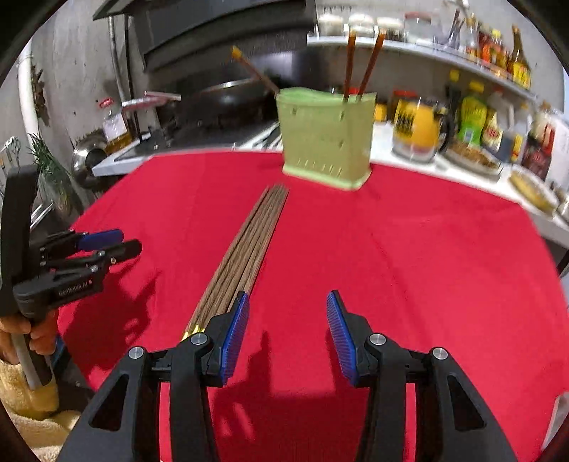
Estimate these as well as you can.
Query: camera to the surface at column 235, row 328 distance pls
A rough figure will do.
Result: 9 cm
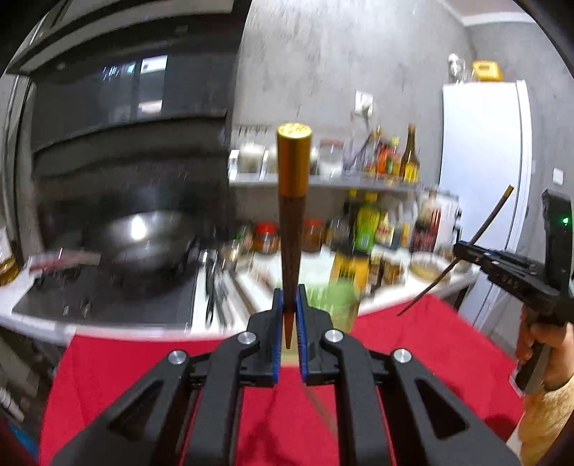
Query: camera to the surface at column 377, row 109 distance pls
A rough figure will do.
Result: 77 cm
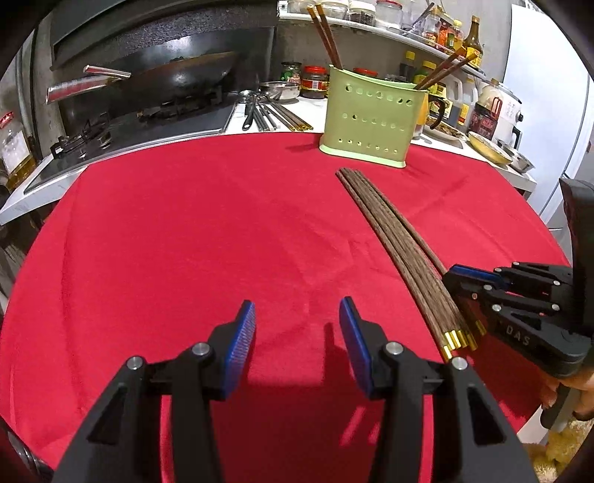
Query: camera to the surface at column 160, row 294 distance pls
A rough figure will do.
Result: 16 cm
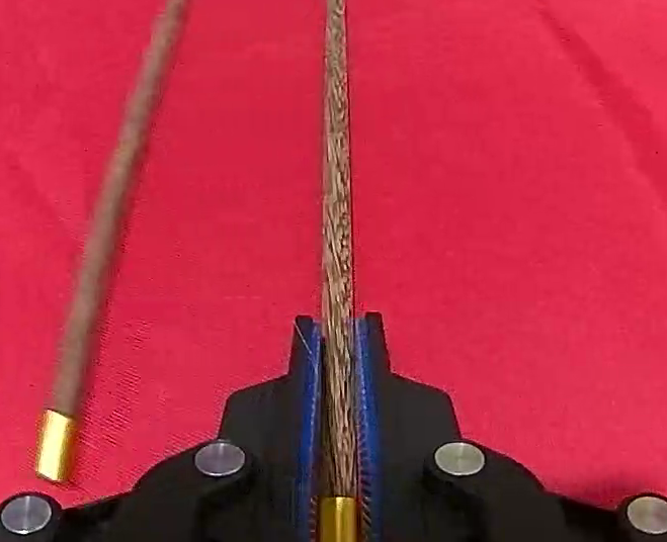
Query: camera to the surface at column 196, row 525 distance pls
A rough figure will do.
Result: 7 cm
